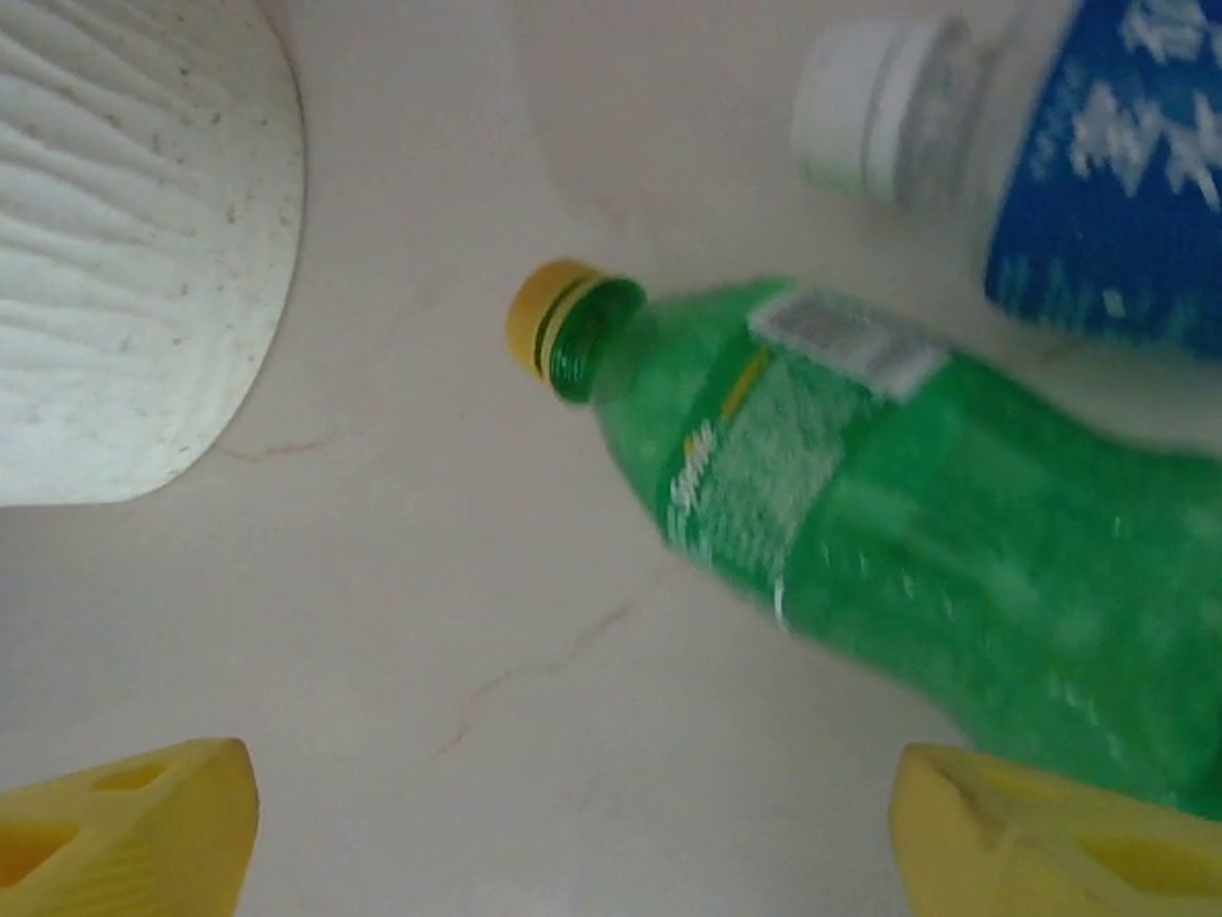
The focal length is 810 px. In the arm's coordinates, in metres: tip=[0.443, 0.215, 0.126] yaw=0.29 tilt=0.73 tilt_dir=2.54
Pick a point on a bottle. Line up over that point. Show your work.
Bottle: at (919, 513)
Going straight down, the gripper lands at: (798, 668)
Offset right in the picture ≈ 0.034 m
Offset up in the picture ≈ 0.033 m
Picture right, in the arm's axes = (cos(yaw), sin(yaw)) = (cos(0.29), sin(0.29)) = (0.958, 0.286)
Picture up, in the arm's axes = (-sin(yaw), cos(yaw)) = (-0.286, 0.958)
Move = offset right × picture right + offset up × picture up = 0.034 × (0.958, 0.286) + 0.033 × (-0.286, 0.958) = (0.023, 0.041) m
Goal = tip + move = (0.443, 0.215) + (0.023, 0.041) = (0.466, 0.256) m
Distance to move = √(0.023² + 0.041²) = 0.047 m
Lined up already (within 0.02 m)? 0.047 ≥ 0.02, so no
